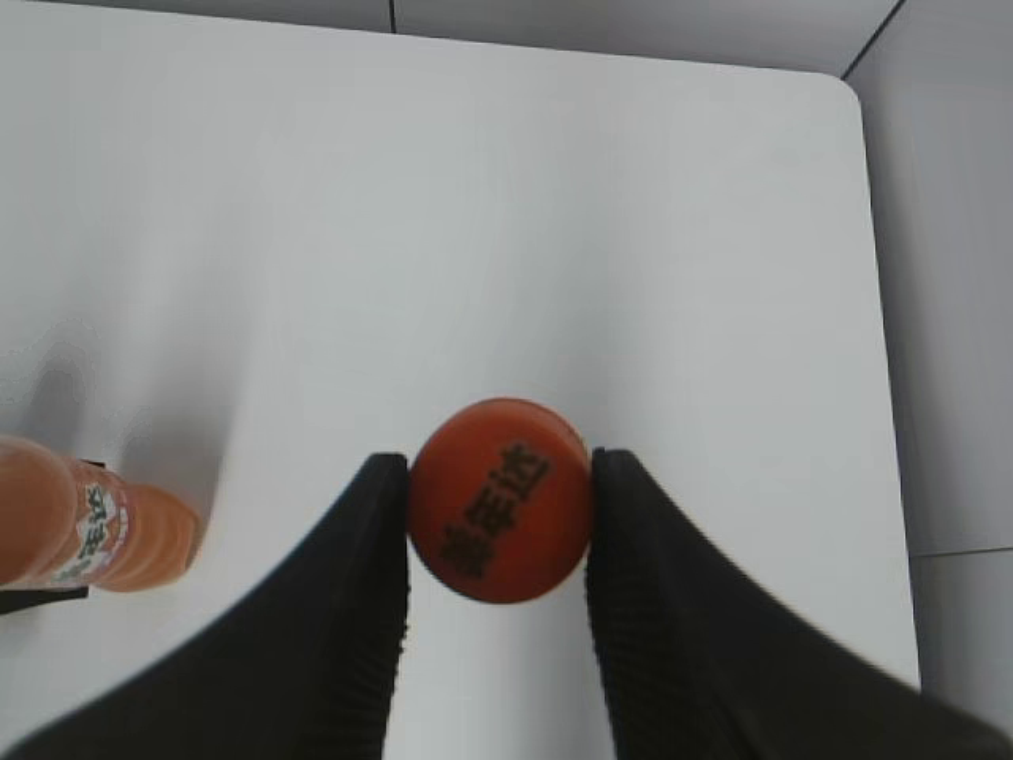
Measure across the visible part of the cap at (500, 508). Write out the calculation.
Physical size ≈ 3.1 cm
Edges: (500, 398), (500, 604)
Size in pixels = 604 − 398 = 206 px
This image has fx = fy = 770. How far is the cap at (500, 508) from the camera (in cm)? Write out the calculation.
Distance from the camera = focal length × physical size / size in pixels = 770 × 3.1 / 206 = 11.6 cm
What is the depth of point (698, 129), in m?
0.583
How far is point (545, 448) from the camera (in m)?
0.115
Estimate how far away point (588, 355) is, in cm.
52.3
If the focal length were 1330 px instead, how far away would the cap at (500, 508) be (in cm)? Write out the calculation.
Distance from the camera = focal length × physical size / size in pixels = 1330 × 3.1 / 206 = 20.0 cm
